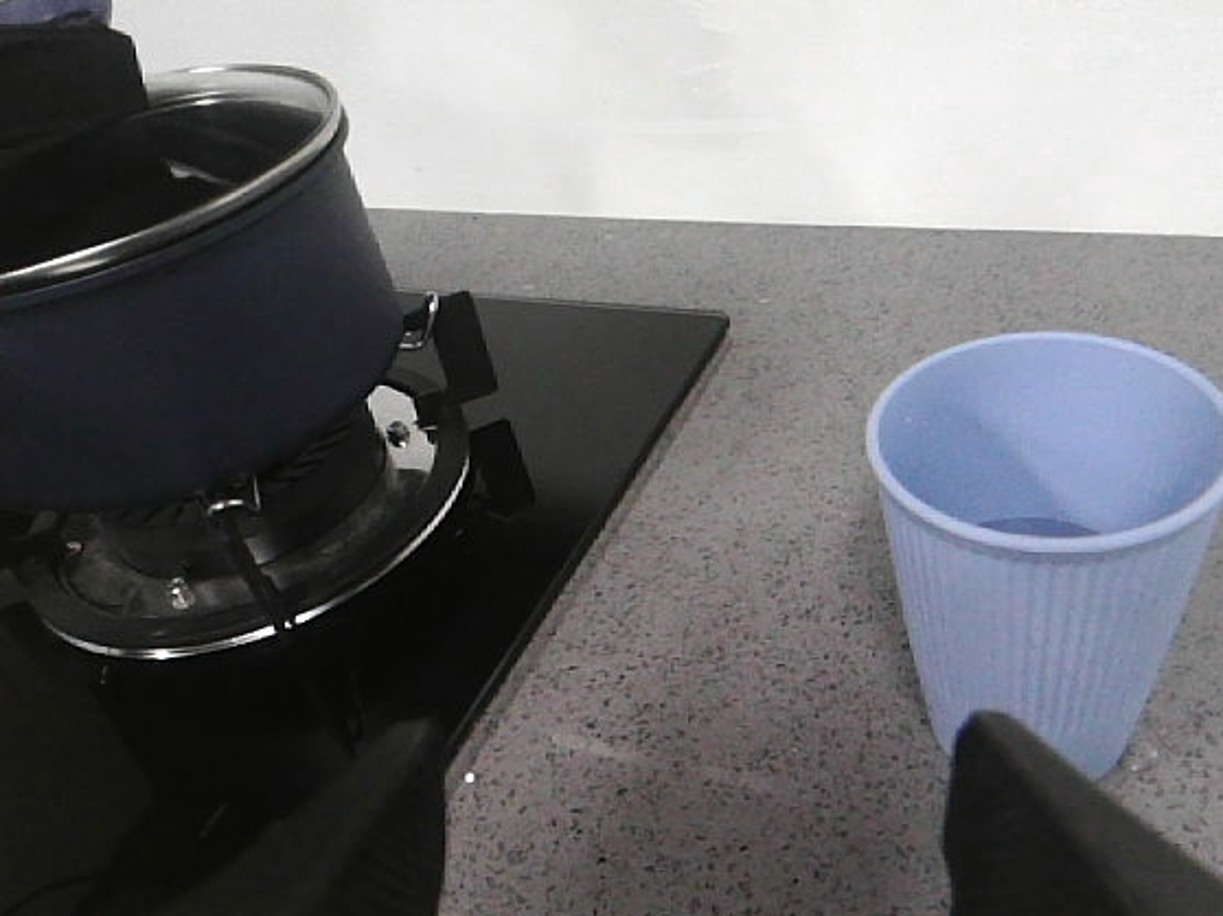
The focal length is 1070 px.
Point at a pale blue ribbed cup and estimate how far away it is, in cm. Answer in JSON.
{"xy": [1059, 470], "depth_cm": 29.5}
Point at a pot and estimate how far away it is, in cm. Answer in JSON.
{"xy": [202, 307], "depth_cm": 31.7}
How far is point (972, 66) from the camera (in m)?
0.500
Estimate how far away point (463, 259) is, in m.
0.605
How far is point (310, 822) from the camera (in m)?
0.089
